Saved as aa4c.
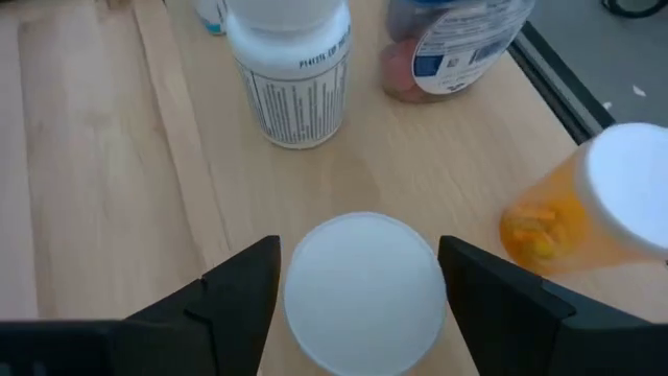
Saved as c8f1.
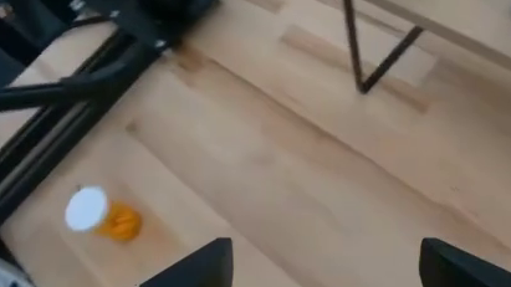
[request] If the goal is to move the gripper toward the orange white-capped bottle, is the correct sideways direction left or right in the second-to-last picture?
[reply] right
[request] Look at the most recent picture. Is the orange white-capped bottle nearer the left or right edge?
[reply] left
